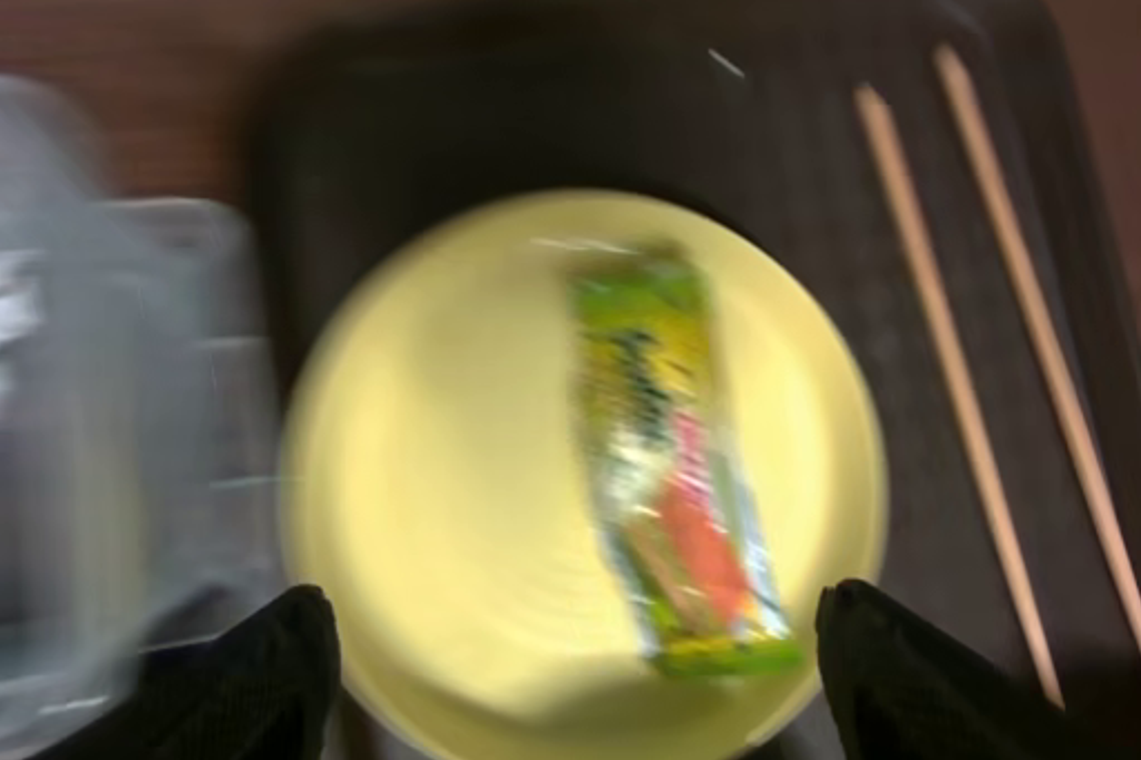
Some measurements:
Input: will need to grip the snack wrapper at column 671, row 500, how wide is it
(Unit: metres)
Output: Approx. 0.048 m.
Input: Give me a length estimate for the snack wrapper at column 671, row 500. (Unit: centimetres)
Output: Approx. 13.8 cm.
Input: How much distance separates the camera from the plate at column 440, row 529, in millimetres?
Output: Approx. 234 mm.
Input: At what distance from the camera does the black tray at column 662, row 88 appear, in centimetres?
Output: Approx. 25.7 cm.
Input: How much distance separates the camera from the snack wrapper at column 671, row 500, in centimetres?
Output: Approx. 23.3 cm.
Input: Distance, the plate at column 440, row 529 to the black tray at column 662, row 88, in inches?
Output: Approx. 6.7 in.
